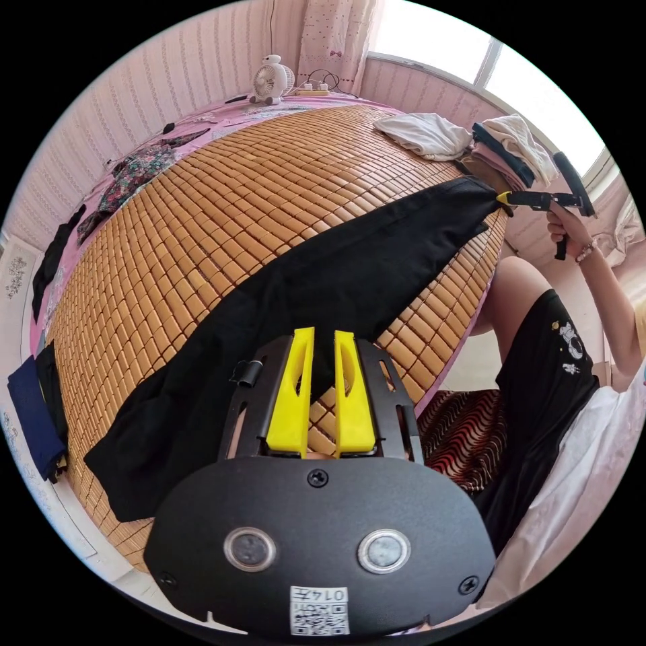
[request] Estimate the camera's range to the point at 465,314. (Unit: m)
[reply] Close to 0.243 metres.
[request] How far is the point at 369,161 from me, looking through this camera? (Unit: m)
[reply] Roughly 0.332 metres from the viewpoint.
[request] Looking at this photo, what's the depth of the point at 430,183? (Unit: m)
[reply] Looks like 0.326 metres.
